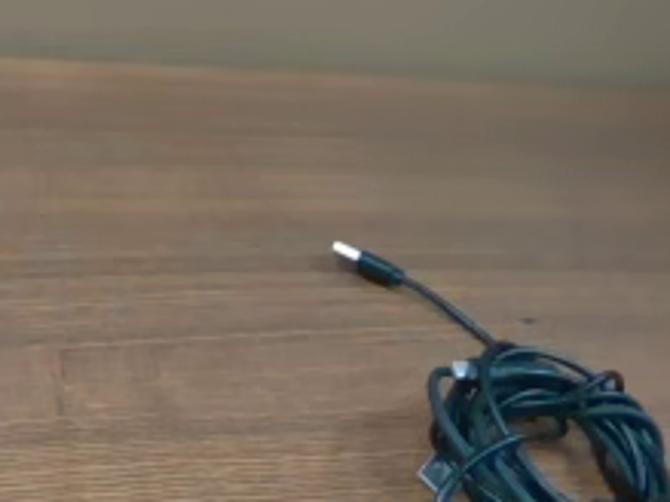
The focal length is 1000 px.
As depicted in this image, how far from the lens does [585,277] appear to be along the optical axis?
0.521 m

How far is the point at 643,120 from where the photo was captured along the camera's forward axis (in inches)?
28.34

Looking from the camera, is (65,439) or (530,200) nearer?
(65,439)

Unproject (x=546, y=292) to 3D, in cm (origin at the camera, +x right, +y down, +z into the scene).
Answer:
(9.8, 1.9, 50.0)

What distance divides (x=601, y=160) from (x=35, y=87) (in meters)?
0.350

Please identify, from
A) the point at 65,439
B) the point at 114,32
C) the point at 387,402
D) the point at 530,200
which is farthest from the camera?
the point at 114,32

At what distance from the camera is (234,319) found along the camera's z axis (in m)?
0.420

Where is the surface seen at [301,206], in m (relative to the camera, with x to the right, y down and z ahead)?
(-0.019, -0.023, 0.514)

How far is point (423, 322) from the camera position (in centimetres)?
45.3

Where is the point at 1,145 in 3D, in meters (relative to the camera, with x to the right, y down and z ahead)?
(-0.174, -0.055, 0.495)

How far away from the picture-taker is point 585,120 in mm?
698

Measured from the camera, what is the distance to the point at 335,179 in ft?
1.801

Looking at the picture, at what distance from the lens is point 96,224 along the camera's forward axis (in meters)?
0.456

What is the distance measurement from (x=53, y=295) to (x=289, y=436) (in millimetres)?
116

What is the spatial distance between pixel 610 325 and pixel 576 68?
0.323m

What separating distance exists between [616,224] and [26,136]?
1.071 feet

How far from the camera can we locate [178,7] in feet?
2.047

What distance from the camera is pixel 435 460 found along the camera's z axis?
37.8cm

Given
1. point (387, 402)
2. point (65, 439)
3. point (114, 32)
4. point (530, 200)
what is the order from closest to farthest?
1. point (65, 439)
2. point (387, 402)
3. point (530, 200)
4. point (114, 32)

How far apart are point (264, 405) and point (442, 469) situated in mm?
68

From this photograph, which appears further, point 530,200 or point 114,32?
point 114,32

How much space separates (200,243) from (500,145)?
0.793 feet
